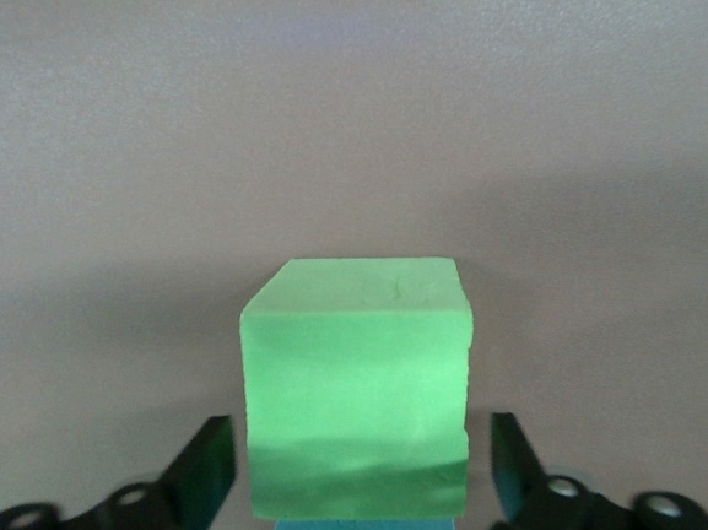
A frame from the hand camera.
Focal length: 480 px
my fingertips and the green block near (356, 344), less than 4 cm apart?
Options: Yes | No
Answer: No
